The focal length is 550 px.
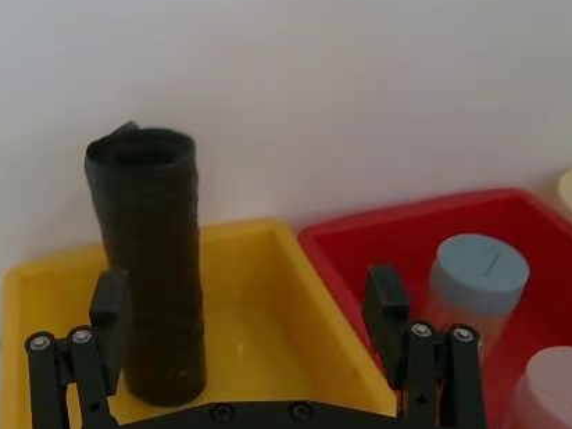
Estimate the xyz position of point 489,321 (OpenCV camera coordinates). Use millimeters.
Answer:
(117, 62, 326)

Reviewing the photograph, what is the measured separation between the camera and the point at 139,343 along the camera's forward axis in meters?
0.287

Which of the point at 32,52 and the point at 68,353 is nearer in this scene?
the point at 68,353

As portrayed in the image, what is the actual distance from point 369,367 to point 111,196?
154 mm

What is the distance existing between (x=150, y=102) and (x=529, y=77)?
0.839ft

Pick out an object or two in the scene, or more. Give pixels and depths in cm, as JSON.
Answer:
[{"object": "black hollow-ended tube", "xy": [152, 263], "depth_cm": 25.6}]

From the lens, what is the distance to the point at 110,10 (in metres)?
0.267

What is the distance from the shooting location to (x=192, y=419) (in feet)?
0.368

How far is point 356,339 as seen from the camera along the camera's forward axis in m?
0.297

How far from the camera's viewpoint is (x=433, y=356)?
149 mm

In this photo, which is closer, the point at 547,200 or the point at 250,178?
the point at 250,178

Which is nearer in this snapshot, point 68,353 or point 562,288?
point 68,353

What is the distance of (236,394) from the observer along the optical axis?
0.341 m

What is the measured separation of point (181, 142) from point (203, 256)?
0.129 meters

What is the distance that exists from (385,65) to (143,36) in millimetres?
145

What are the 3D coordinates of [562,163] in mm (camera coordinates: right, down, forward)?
(214, -39, 448)

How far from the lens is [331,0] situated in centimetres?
30.3

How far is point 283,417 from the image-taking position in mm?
114
